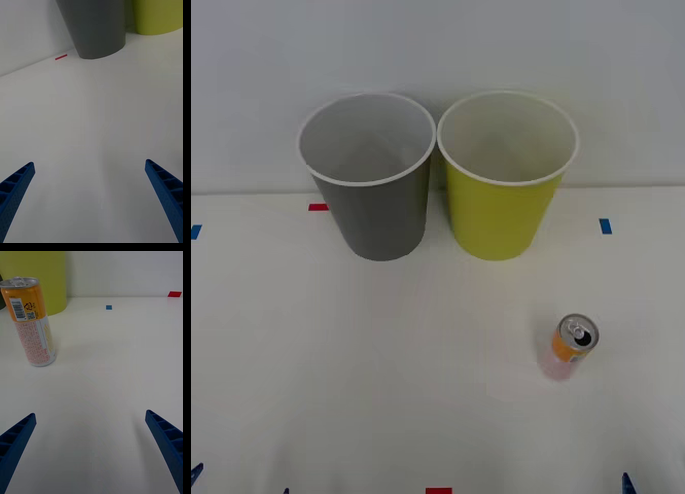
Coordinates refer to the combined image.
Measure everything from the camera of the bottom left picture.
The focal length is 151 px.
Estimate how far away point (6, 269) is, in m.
0.35
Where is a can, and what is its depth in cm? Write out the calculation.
Location: (33, 323)
Endpoints: (17, 276), (44, 366)
Size in pixels = √((44 − 17)² + (366 − 276)²) = 94 px
True size ≈ 14.1 cm
Distance from the camera = focal length × true size ÷ size in pixels = 151 × 14.1 ÷ 94 = 22.6 cm
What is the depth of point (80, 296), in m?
0.56
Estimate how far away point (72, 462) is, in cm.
16.1
